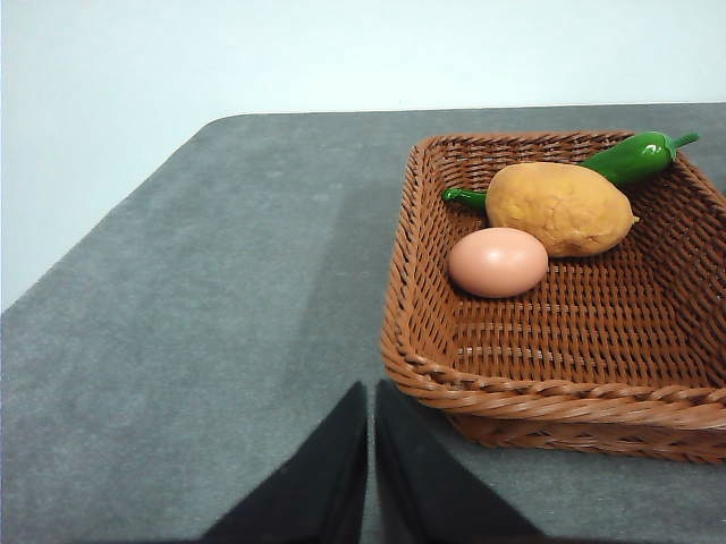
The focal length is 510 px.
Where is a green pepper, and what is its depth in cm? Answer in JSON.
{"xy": [631, 158], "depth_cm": 36.3}
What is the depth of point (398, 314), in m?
0.236
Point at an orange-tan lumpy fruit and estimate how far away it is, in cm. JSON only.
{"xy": [559, 207], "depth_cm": 32.2}
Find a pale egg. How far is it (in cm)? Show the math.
Location: (497, 261)
Edge pixels: (448, 263), (547, 263)
Span in the image = 547 − 448 = 99 px
Actual span ≈ 5.9 cm
Distance = focal length × actual span / span in the image = 510 × 5.9 / 99 = 30.4 cm
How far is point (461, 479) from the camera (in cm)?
8.0
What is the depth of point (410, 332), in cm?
22.7
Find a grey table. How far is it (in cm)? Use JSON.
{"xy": [205, 317], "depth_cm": 33.7}
